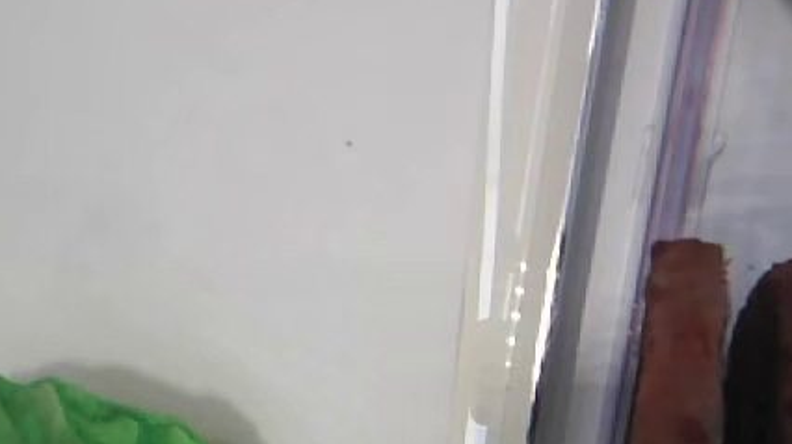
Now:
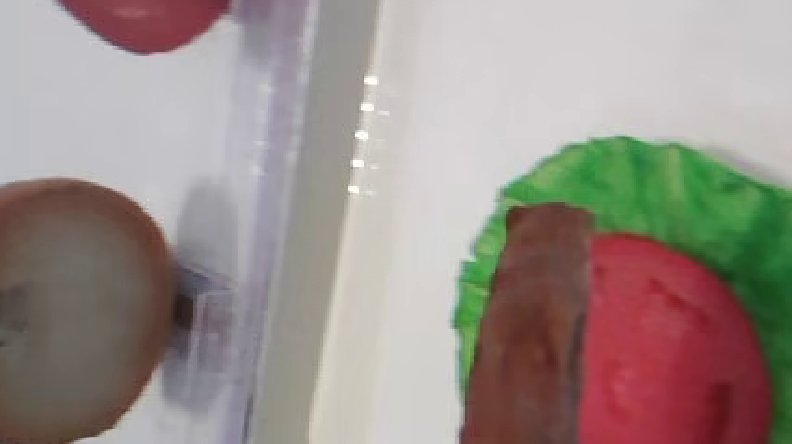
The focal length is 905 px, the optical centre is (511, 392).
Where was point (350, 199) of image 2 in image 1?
out of view
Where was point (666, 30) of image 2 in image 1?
[40, 259]
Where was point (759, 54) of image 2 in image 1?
[133, 279]
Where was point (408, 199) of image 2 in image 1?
out of view
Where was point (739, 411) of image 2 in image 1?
out of view
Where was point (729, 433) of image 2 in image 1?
out of view
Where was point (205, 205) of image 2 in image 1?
out of view
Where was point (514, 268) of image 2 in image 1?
moved
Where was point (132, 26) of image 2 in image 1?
out of view
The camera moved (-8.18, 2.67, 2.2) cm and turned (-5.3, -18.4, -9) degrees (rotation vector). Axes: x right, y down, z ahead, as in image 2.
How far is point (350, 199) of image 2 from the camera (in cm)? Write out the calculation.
Same point in image 1: out of view, so can't triangulate
Estimated depth ≈ 31.5 cm
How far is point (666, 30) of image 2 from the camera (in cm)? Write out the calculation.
Same point in image 1: (40, 259)
Lens distortion: small
Without the rotation = (40, 259) rotated by (5.3, 18.4, 9) degrees = (389, 144)
Disparity in x = 389 - 666 = -277 px
Pixels from centre = 389 - 511 = -122 px
Depth = (focal length × move right - pixels from centre × move ahead) / disparity = (905 × (-8.18) - (-122) × 2.2) / (-277) = (-7402.9 - (-268.4)) / (-277) = -7134.5 / (-277) = 25.8 cm
